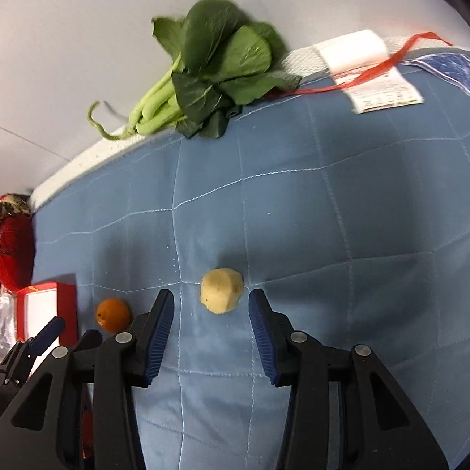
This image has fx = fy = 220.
[request] Looking through the camera, how would the pale yellow peeled fruit at [221, 295] have to move, left/right, up/down and forward/back, to end up at the orange at [113, 314]? In inches, please. A rough figure will do.
[reply] left by 4, then down by 1, then forward by 2
[request] Is the pale yellow peeled fruit at [221, 295] narrow enough to go between the gripper's fingers at their full opening of 0.53 in?
[reply] No.
